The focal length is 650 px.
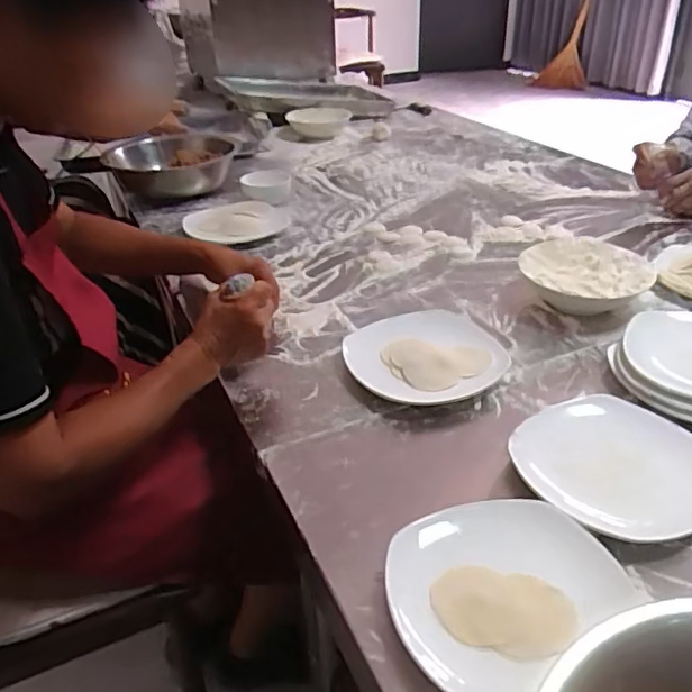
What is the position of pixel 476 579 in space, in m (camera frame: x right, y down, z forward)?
(0.102, 0.182, 0.507)

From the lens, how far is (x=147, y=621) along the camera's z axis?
74.1 cm

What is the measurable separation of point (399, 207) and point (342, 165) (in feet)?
0.810

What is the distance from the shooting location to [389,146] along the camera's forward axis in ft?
5.039

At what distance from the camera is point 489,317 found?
87.2 centimetres

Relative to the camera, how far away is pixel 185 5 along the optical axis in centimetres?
193.9

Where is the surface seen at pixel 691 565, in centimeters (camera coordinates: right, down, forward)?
(28.1, 17.8, 52.6)

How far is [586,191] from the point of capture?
125.8cm

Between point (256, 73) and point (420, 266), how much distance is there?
1262 millimetres

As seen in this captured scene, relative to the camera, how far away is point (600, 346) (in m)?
0.788

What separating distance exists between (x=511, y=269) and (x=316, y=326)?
32.7cm

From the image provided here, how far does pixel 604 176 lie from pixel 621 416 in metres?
0.819

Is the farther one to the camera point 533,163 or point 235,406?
point 533,163

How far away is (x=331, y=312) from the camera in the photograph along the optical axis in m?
0.887

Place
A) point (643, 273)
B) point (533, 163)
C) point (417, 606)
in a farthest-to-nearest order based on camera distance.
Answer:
point (533, 163), point (643, 273), point (417, 606)

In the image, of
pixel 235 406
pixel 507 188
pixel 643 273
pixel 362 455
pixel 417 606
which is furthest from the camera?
pixel 507 188

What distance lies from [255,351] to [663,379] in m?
0.436

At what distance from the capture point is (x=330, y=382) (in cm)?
74.9

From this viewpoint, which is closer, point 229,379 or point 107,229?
point 229,379

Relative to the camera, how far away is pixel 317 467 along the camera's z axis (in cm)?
63.4

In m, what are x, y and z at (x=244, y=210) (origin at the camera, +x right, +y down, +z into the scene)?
(-0.189, -0.252, 1.207)

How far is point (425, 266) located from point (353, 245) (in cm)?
14.6

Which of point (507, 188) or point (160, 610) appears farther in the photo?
point (507, 188)
